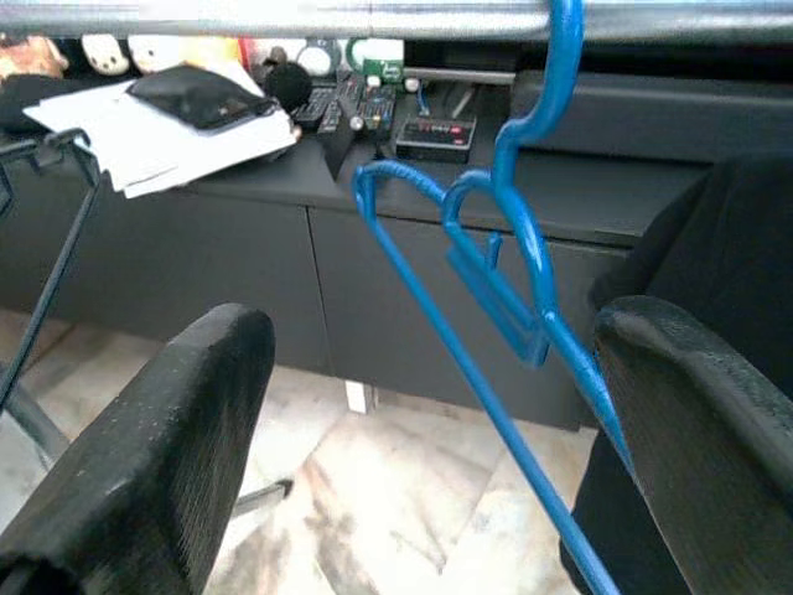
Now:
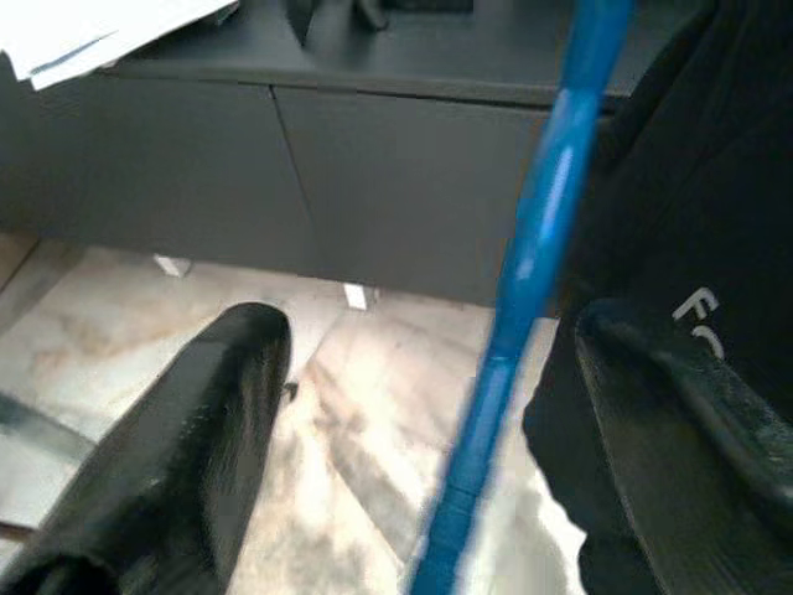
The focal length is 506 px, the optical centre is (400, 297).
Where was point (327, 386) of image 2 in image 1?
[322, 484]
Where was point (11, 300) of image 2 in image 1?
[30, 384]
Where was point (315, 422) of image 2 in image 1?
[306, 521]
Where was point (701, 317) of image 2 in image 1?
hidden
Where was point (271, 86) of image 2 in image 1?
[308, 207]
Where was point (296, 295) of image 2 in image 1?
[301, 395]
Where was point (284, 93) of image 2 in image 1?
[317, 213]
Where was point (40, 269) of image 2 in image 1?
[63, 357]
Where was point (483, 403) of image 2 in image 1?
moved
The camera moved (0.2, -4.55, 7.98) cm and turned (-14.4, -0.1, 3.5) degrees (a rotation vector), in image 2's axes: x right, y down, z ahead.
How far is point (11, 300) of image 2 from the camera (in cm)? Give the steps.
In image 1: (30, 384)
Lens distortion: small
Corrected for the turn = (30, 384) rotated by (14.4, 0.1, -3.5) degrees = (40, 278)
Disparity in x = 40 - 11 = 29 px
Pixels from centre = 40 - 400 = -360 px
Depth = (focal length * move right - pixels from centre * move ahead) / disparity = (506 * 0.2 - (-360) * 7.98) / 29 = (101.2 - (-2872.8)) / 29 = 2974 / 29 = 102.6 cm
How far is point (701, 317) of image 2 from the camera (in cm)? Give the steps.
In image 1: hidden, so can't triangulate
Estimated depth: about 20.9 cm
